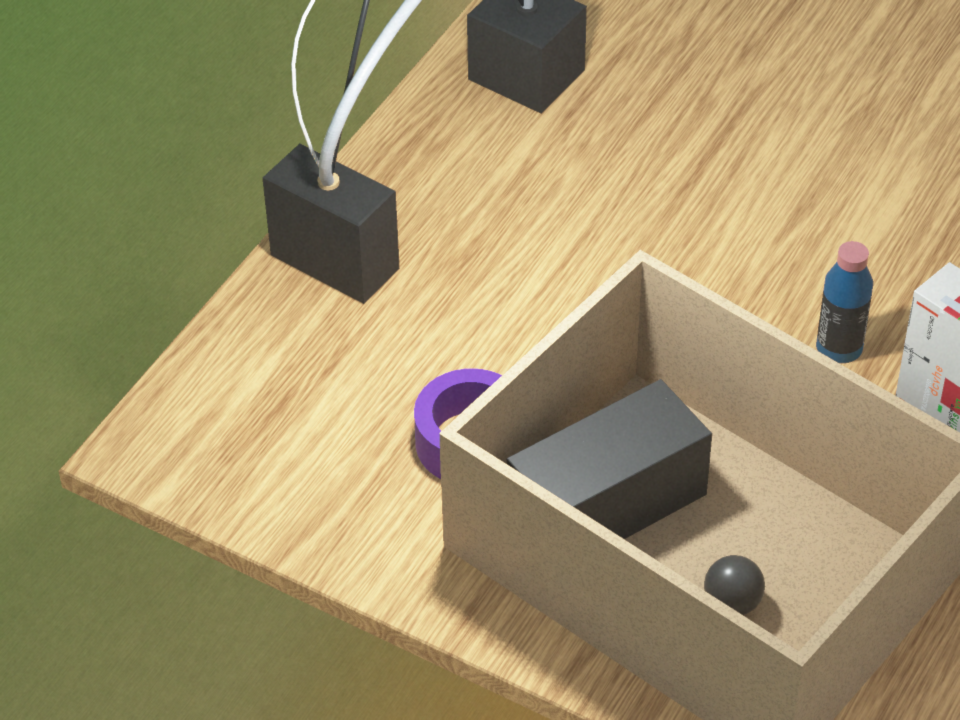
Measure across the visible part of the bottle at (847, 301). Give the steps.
Actual span ≈ 4.7 cm
Edges: (822, 298), (869, 305)
Span in the image = √((869 − 822)² + (305 − 298)²) = 48 px
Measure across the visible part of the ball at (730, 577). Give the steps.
Actual span ≈ 5.6 cm
Edges: (711, 565), (762, 597)
Span in the image = √((762 − 711)² + (597 − 565)²) = 60 px
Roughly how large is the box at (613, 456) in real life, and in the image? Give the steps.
Actual span ≈ 12.3 cm
Edges: (592, 414), (649, 525)
Span in the image = √((649 − 592)² + (525 − 414)²) = 125 px
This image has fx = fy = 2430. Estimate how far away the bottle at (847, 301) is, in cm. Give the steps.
Depth = focal length × actual span / span in the image = 2430 × 4.7 / 48 = 237.9 cm
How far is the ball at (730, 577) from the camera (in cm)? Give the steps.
Depth = focal length × actual span / span in the image = 2430 × 5.6 / 60 = 226.8 cm
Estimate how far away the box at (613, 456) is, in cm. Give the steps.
Depth = focal length × actual span / span in the image = 2430 × 12.3 / 125 = 239.1 cm
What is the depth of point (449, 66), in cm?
279.1
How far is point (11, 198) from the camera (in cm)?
355.4
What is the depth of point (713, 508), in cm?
235.7
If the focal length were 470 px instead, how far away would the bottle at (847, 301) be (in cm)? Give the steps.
Depth = focal length × actual span / span in the image = 470 × 4.7 / 48 = 46.0 cm
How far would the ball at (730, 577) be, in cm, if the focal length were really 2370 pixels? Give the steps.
Depth = focal length × actual span / span in the image = 2370 × 5.6 / 60 = 221.2 cm
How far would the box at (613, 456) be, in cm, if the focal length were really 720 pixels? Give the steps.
Depth = focal length × actual span / span in the image = 720 × 12.3 / 125 = 70.8 cm
